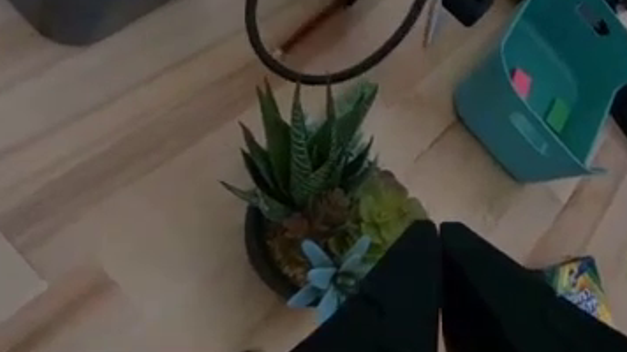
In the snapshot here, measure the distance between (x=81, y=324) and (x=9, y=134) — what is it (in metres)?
0.112

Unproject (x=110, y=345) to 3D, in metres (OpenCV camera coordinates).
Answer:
(-0.108, 0.091, 0.328)

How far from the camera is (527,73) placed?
565 mm

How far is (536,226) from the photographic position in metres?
0.508

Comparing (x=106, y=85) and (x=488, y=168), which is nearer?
(x=106, y=85)

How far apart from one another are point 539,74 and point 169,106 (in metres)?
0.387

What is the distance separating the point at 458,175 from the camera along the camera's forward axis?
0.482 metres

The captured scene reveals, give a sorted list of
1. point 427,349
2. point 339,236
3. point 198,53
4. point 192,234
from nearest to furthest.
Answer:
point 427,349, point 339,236, point 192,234, point 198,53

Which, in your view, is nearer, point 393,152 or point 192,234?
point 192,234

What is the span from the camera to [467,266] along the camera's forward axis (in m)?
0.081

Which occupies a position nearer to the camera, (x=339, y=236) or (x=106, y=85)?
(x=339, y=236)

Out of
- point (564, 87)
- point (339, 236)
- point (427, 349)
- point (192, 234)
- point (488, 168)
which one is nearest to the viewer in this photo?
point (427, 349)

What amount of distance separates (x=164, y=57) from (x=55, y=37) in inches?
2.53

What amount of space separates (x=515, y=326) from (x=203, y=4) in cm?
39.3

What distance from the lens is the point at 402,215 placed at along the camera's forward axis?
0.338 metres

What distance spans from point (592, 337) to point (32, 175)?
33.2 cm

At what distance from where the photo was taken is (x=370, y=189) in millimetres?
336

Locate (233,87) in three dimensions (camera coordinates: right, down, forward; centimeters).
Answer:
(-5.5, -6.3, 40.8)

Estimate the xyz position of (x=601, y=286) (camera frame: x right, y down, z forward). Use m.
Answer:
(0.257, 0.099, 0.483)

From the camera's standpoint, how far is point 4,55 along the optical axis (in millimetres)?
347

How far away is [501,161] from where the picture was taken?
0.496 metres

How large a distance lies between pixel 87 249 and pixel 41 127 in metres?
0.074

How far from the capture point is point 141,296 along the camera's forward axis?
0.342 metres
